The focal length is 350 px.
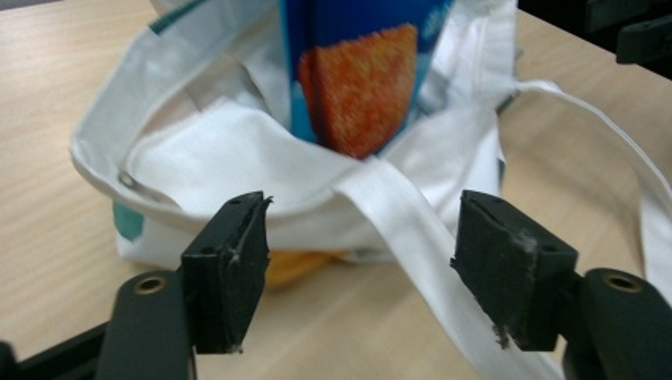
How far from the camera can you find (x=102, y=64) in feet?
0.957

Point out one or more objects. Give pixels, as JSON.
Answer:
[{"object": "strap", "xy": [406, 227]}, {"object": "bag", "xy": [214, 149]}]

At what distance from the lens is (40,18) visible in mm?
316

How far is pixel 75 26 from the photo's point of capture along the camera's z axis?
0.317 m
